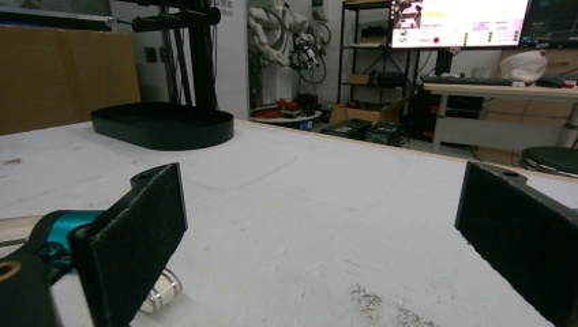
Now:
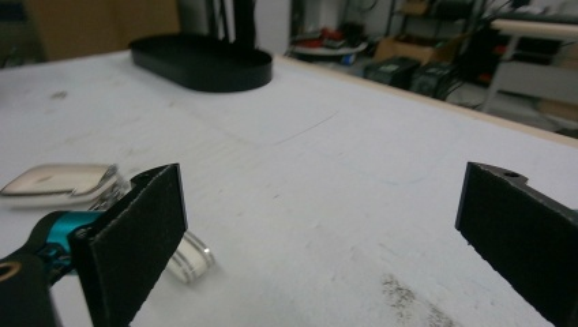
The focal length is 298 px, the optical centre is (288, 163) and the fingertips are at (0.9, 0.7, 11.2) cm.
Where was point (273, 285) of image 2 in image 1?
[243, 307]
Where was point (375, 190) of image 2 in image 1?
[336, 216]
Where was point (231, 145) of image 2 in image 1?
[196, 191]
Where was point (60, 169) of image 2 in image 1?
[15, 223]
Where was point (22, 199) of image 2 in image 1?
out of view
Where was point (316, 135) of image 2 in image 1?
[278, 177]
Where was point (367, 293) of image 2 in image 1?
[336, 303]
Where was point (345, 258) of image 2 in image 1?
[313, 275]
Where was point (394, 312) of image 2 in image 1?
[364, 316]
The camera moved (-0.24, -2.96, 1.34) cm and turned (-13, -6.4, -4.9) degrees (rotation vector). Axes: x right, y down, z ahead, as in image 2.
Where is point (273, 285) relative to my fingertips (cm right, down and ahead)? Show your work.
Same point in image 1: (243, 307)
Lens distortion: small
Corrected for the turn = (243, 307) rotated by (13, 6.4, 4.9) degrees = (271, 227)
Parallax in y = 227 - 285 = -58 px
Pixels from centre = 227 - 163 = 64 px
Depth = (focal length * move down - pixels from centre * move ahead) / parallax = (298 * (-2.96) - 64 * 1.34) / (-58) = (-882.08 - 85.76) / (-58) = -967.84 / (-58) = 16.7 cm
Right of the camera = (x - centre x) * depth / focal length = (273 - 288) * 16.7 / 298 = -0.8 cm
Down from the camera = (y - centre y) * depth / focal length = (285 - 163) * 16.7 / 298 = 6.8 cm
From the fingertips = (right, down, depth) - fingertips = (-0.8, 6.8, 16.7) - (0.9, 0.7, 11.2) = (-1.7, 6.1, 5.5) cm
Between the fingers? no
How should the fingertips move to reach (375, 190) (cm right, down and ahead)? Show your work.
Same point in image 1: (336, 216)
Lens distortion: small
Corrected for the turn = (336, 216) rotated by (13, 6.4, 4.9) degrees = (368, 154)
Parallax in y = 154 - 190 = -36 px
Pixels from centre = 154 - 163 = -9 px
Depth = (focal length * move down - pixels from centre * move ahead) / parallax = (298 * (-2.96) - (-9) * 1.34) / (-36) = (-882.08 - (-12.06)) / (-36) = -870.02 / (-36) = 24.2 cm
Right of the camera = (x - centre x) * depth / focal length = (375 - 288) * 24.2 / 298 = 7.1 cm
Down from the camera = (y - centre y) * depth / focal length = (190 - 163) * 24.2 / 298 = 2.2 cm
From the fingertips = (right, down, depth) - fingertips = (7.1, 2.2, 24.2) - (0.9, 0.7, 11.2) = (6.2, 1.5, 13.0) cm
Between the fingers? no
